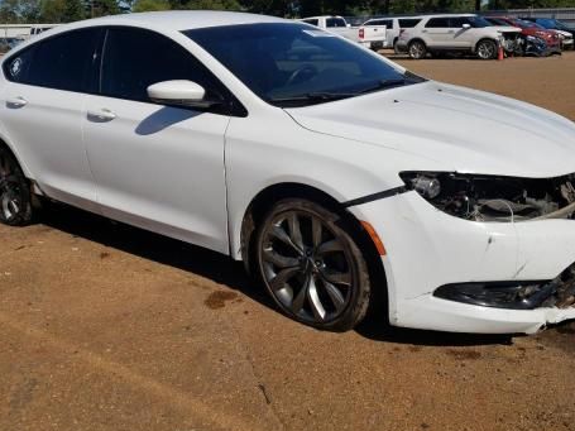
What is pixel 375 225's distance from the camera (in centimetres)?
301

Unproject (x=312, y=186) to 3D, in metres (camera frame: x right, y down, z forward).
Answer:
(0.12, -0.14, 3.21)

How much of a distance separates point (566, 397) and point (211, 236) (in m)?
1.97

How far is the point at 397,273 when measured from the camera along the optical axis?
119 inches

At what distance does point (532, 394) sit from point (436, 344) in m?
0.55

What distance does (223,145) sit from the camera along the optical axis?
3527 millimetres

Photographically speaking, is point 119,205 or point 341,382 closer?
point 341,382

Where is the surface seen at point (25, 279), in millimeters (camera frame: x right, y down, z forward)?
(-1649, 404, 4213)

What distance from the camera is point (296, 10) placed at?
7720 cm

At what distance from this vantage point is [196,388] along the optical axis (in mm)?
2966

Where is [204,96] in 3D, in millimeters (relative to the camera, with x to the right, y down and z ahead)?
(-457, -651, 3598)

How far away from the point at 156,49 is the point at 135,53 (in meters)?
0.19

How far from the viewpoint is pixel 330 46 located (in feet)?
14.5

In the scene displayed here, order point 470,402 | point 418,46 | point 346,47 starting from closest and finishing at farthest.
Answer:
1. point 470,402
2. point 346,47
3. point 418,46

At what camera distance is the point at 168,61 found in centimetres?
392

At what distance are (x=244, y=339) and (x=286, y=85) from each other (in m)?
1.42

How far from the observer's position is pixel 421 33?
25.9 metres

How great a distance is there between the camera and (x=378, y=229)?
301 centimetres

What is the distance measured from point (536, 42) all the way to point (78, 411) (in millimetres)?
24896

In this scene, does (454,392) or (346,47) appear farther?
(346,47)

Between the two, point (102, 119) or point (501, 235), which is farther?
point (102, 119)

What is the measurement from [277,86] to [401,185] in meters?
1.10

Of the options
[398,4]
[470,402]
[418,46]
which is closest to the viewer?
[470,402]
